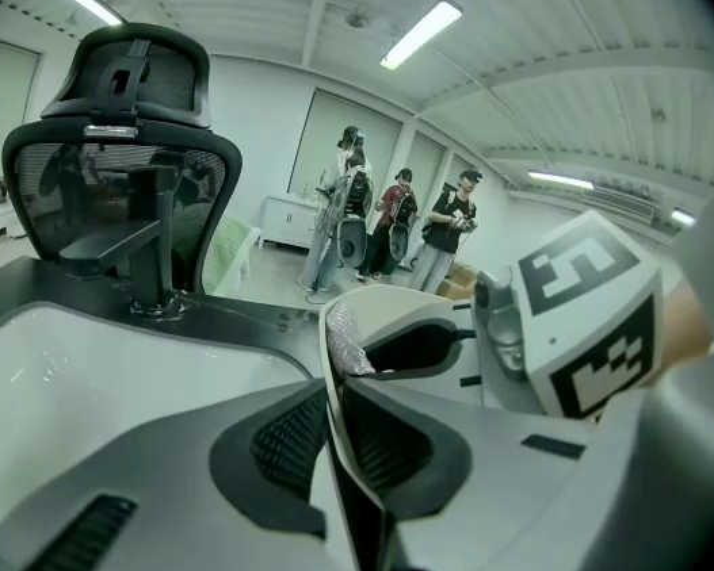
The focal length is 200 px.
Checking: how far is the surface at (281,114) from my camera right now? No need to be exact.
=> I'd estimate 234 cm.
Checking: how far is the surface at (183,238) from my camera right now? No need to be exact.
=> I'd estimate 38 cm.
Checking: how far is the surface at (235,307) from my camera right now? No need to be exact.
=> I'd estimate 27 cm.
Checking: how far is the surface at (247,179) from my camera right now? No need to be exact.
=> I'd estimate 258 cm.
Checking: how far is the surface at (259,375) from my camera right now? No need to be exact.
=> I'd estimate 21 cm.
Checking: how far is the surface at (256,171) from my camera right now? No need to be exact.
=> I'd estimate 258 cm.
